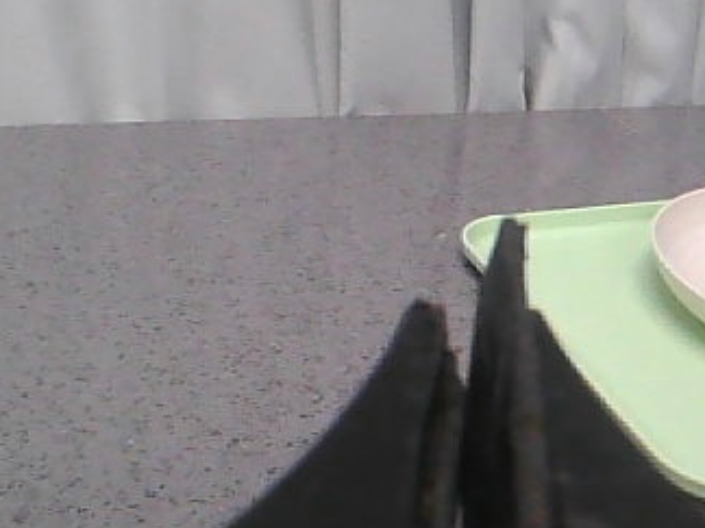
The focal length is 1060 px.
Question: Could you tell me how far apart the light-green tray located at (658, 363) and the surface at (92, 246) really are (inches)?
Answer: 12.5 inches

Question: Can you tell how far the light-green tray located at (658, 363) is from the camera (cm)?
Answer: 51.6 centimeters

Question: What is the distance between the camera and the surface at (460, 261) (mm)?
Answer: 619 millimeters

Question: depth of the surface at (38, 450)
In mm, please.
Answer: 455 millimeters

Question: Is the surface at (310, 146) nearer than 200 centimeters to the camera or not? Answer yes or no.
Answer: yes

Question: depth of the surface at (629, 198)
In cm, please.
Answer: 72.1 centimeters

